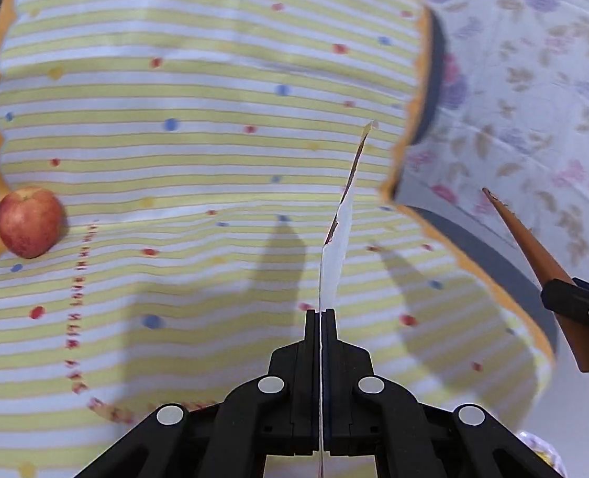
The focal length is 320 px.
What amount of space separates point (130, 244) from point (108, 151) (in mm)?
104

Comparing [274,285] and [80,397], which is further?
[274,285]

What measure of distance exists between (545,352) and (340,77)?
1.368 ft

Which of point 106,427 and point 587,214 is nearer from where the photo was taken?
point 106,427

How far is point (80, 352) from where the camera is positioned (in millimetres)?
186

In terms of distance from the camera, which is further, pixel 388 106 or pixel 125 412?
pixel 388 106

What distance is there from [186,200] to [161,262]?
0.382 feet

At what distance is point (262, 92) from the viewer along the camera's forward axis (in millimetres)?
346

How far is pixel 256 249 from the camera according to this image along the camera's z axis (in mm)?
329

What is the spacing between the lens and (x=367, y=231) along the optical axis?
16.11 inches

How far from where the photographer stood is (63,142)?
267 millimetres

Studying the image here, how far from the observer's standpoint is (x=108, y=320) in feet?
0.702

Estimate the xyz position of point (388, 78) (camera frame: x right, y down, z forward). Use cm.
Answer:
(12.9, -22.7, 40.2)

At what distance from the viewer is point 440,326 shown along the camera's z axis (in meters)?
0.281

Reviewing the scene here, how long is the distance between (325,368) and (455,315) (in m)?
0.263

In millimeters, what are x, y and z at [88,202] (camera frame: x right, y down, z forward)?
(-238, -42, 315)

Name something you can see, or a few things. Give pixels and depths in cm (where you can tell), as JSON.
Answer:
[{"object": "thin white card", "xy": [334, 250]}, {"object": "striped cloth", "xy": [190, 93], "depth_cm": 30.7}, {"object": "red apple", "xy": [30, 221]}]

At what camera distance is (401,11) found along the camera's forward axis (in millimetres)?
374
